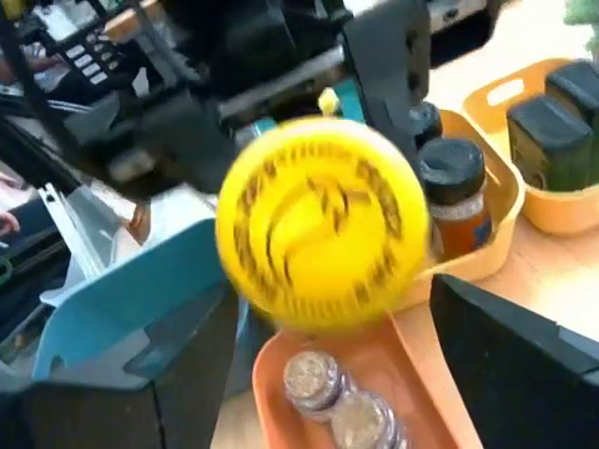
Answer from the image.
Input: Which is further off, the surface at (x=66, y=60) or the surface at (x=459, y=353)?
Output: the surface at (x=66, y=60)
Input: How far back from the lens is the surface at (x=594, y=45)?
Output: 32.6 centimetres
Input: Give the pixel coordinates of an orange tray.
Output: (x=399, y=383)
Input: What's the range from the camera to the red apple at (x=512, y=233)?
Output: not in this picture
